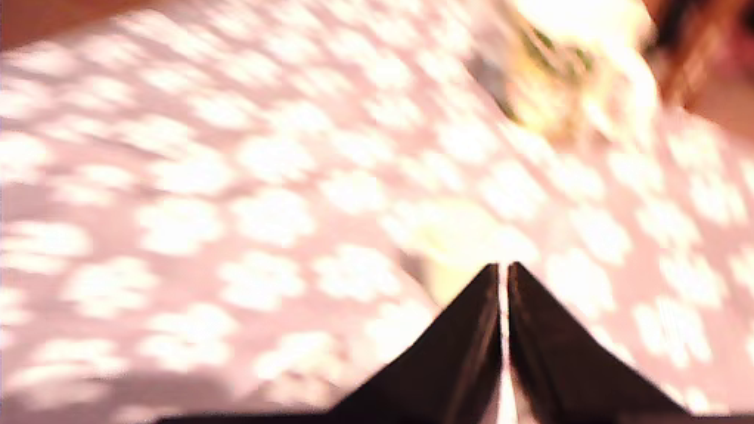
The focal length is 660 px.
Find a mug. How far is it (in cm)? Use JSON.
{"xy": [561, 71], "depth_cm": 38.1}
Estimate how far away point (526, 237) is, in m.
0.341
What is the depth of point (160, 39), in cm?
44.3
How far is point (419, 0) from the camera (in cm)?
53.3
